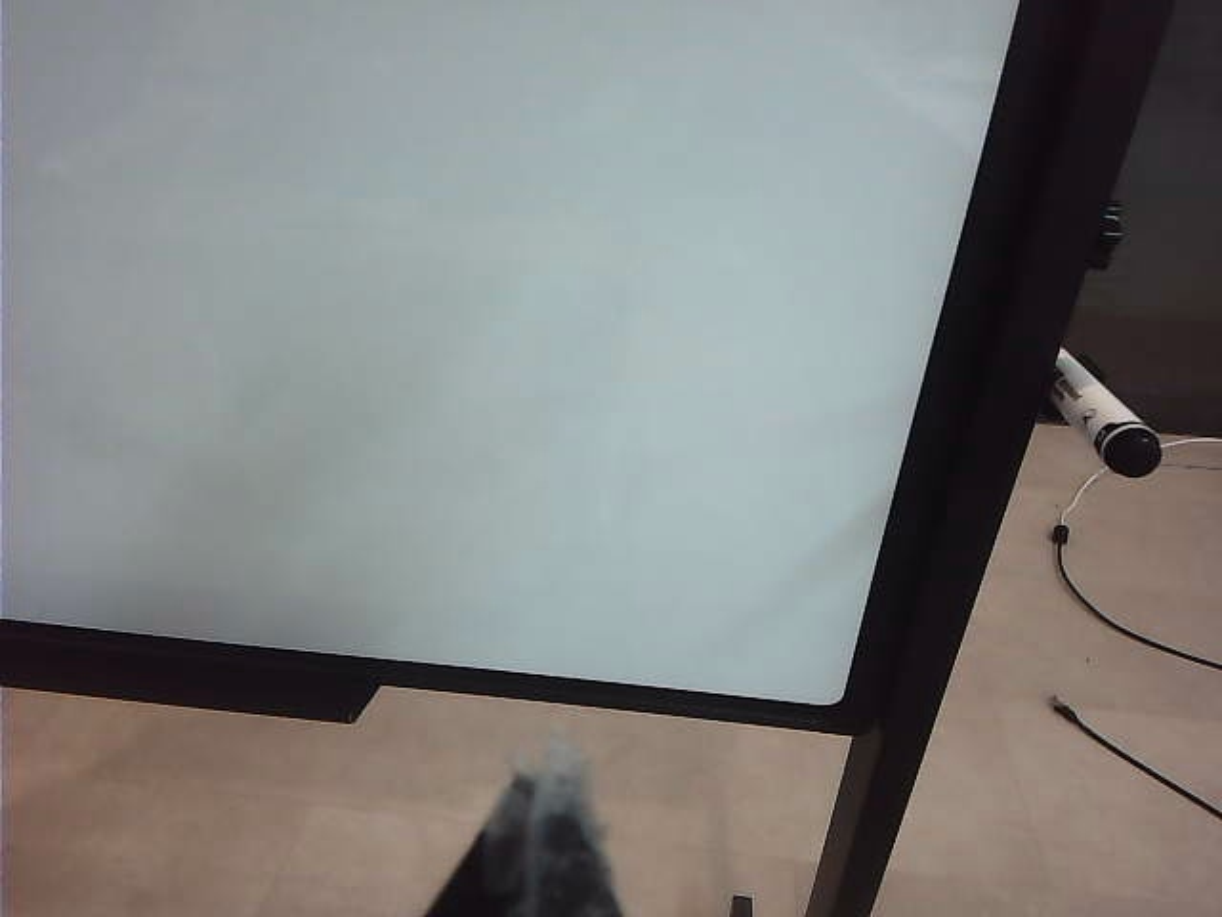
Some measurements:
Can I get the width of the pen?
0.015 meters

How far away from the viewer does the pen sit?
0.261 meters

